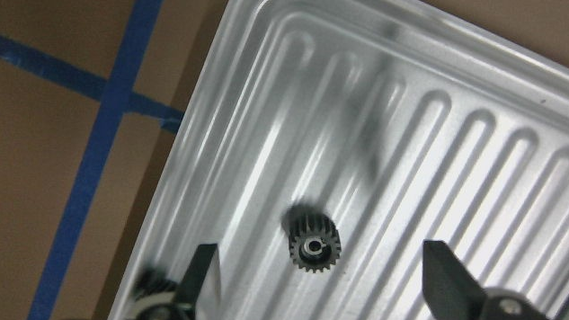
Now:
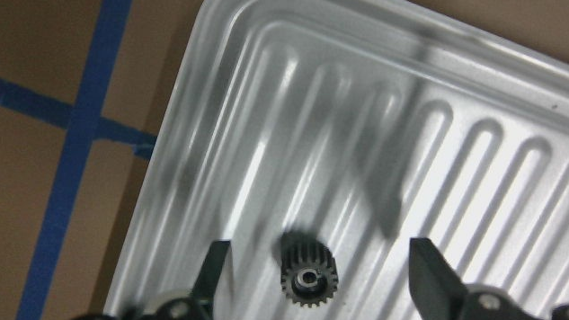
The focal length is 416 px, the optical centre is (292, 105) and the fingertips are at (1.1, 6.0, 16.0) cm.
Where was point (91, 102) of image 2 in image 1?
[124, 77]
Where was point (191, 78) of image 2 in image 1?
[218, 60]
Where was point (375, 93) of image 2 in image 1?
[382, 81]
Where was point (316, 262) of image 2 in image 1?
[322, 232]
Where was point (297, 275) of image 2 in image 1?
[303, 243]
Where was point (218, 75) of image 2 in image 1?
[241, 58]
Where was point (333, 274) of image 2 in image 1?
[337, 243]
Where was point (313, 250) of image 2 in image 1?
[319, 221]
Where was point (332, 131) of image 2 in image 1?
[341, 114]
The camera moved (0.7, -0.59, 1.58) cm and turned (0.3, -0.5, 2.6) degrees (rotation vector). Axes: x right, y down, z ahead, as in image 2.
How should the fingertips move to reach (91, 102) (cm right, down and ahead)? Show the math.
In image 1: (124, 77)
Lens distortion: small
With the camera's turn undone = (124, 77) rotated by (-0.3, 0.5, -2.6) degrees = (127, 87)
Shift in x = 127 - 91 = 36 px
Pixels from centre = 127 - 292 = -165 px
Depth = (focal length × move right - pixels from centre × move ahead) / shift = (416 × 0.7 - (-165) × 1.58) / 36 = (291.2 - (-260.7)) / 36 = 551.9 / 36 = 15.3 cm
Right of the camera = (x - centre x) × depth / focal length = (91 - 292) × 15.3 / 416 = -7.4 cm
Down from the camera = (y - centre y) × depth / focal length = (102 - 105) × 15.3 / 416 = -0.1 cm
Offset = (right, down, depth) - fingertips = (-7.4, -0.1, 15.3) - (1.1, 6.0, 16.0) = (-8.5, -6.1, -0.7) cm
Between the fingers? no
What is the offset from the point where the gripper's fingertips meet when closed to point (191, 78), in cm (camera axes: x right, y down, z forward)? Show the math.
In image 1: (218, 60)
Lens distortion: small
With the camera's turn undone = (218, 60) rotated by (-0.3, 0.5, -2.6) degrees = (220, 66)
Shift in x = 220 - 191 = 29 px
Pixels from centre = 220 - 292 = -72 px
Depth = (focal length × move right - pixels from centre × move ahead) / shift = (416 × 0.7 - (-72) × 1.58) / 29 = (291.2 - (-113.76)) / 29 = 404.96 / 29 = 14.0 cm
Right of the camera = (x - centre x) × depth / focal length = (191 - 292) × 14.0 / 416 = -3.4 cm
Down from the camera = (y - centre y) × depth / focal length = (78 - 105) × 14.0 / 416 = -0.9 cm
Offset = (right, down, depth) - fingertips = (-3.4, -0.9, 14.0) - (1.1, 6.0, 16.0) = (-4.5, -6.9, -2.0) cm
Between the fingers? no
